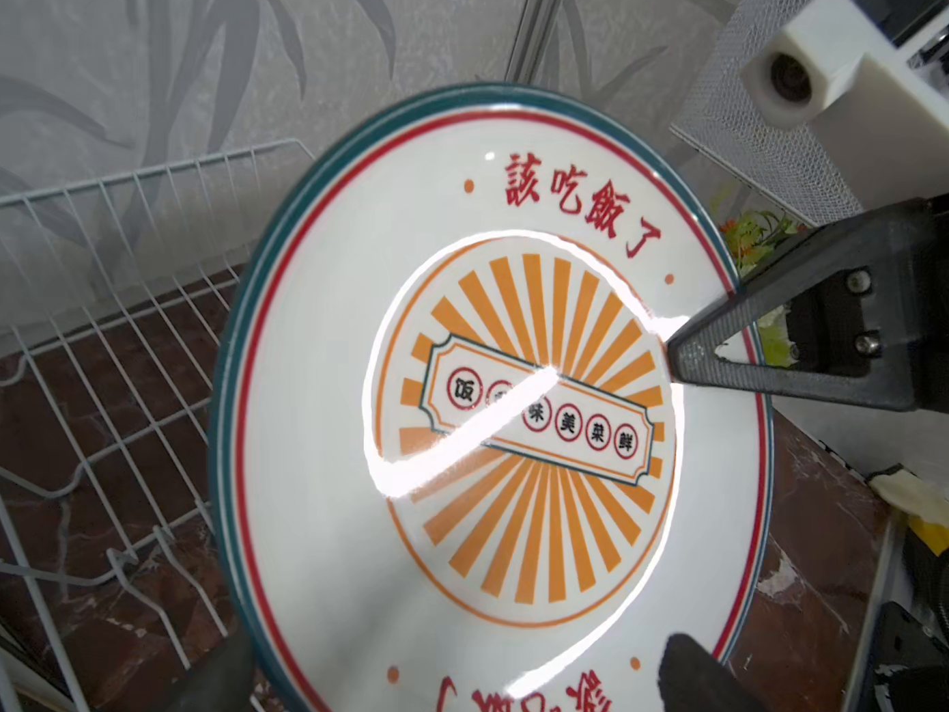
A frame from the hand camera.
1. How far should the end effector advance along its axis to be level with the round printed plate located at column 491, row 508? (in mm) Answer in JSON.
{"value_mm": 55}
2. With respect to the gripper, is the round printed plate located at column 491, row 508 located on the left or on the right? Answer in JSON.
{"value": "right"}
